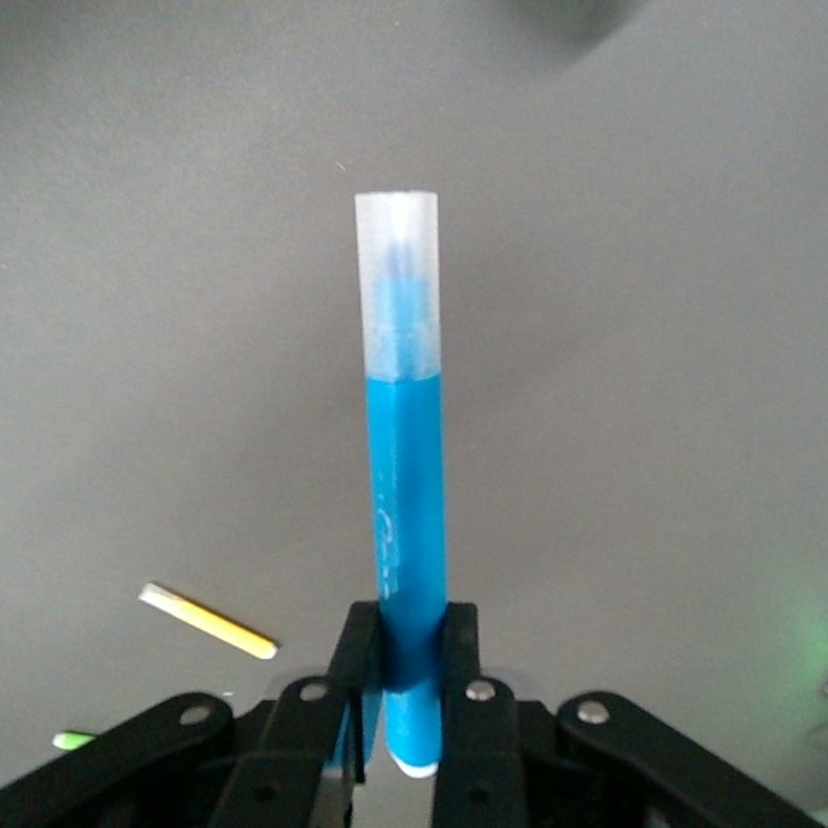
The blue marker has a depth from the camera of 12.5 centimetres.
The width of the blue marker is 1.5 centimetres.
